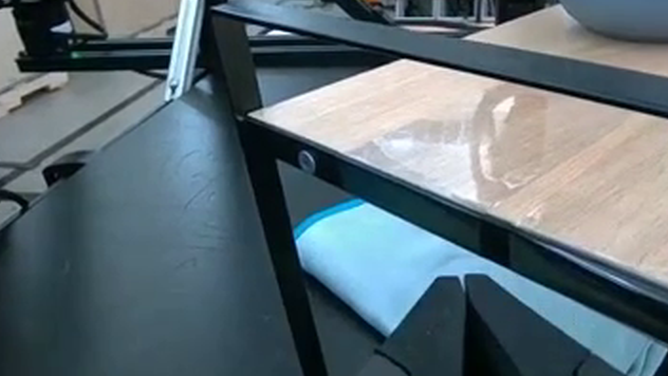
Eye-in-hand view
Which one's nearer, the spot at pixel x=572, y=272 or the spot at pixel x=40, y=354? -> spot at pixel x=572, y=272
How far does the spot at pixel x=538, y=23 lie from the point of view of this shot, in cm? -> 26.9
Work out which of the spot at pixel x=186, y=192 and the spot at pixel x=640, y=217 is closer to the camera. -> spot at pixel x=640, y=217
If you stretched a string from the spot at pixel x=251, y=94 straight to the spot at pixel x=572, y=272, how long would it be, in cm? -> 11.9
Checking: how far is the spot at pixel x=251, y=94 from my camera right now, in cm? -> 19.8
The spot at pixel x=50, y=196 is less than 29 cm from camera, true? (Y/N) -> N.
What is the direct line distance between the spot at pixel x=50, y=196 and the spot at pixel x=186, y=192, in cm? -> 10.9
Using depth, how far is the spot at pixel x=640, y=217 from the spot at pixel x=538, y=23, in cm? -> 17.0
